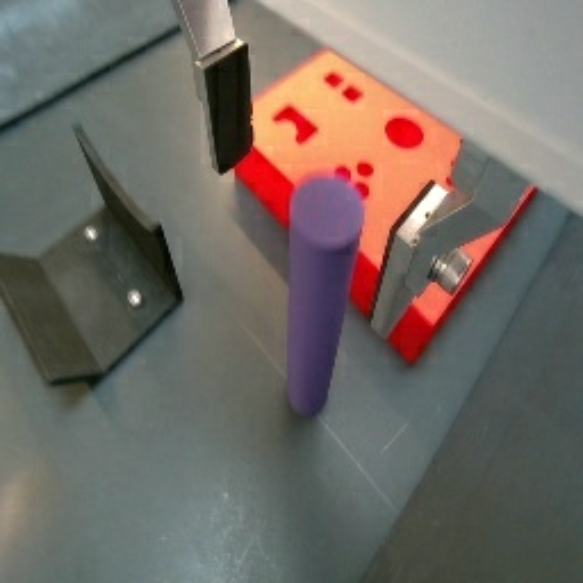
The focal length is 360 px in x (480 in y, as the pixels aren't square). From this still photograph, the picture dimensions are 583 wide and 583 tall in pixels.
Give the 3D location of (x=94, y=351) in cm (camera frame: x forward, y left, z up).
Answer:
(28.0, 15.1, -3.6)

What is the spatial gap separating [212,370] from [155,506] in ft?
0.268

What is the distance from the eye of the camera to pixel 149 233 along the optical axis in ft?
0.853

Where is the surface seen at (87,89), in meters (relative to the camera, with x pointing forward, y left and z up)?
(0.438, 0.245, 0.188)

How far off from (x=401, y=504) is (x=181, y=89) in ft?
1.357

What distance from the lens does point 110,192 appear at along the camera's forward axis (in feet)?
0.976

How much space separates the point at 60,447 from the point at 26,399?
4.5 centimetres

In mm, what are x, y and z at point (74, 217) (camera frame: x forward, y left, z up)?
(349, 209, 55)

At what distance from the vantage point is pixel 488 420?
240 millimetres

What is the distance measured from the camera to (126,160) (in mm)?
385

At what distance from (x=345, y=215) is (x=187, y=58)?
0.410 meters

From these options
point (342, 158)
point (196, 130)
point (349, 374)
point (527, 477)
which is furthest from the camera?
point (196, 130)

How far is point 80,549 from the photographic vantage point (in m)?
0.228

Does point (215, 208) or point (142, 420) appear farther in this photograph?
point (215, 208)

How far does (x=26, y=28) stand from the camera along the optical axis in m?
0.409

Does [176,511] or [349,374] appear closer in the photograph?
[176,511]

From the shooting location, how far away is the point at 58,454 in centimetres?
25.3

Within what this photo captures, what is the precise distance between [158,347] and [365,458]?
0.174 metres

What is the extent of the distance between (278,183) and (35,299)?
0.212 meters

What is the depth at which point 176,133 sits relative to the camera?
404 mm

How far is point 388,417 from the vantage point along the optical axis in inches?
10.47

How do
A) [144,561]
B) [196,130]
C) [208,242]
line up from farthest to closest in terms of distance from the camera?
[196,130] > [208,242] > [144,561]

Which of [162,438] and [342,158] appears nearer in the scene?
[162,438]
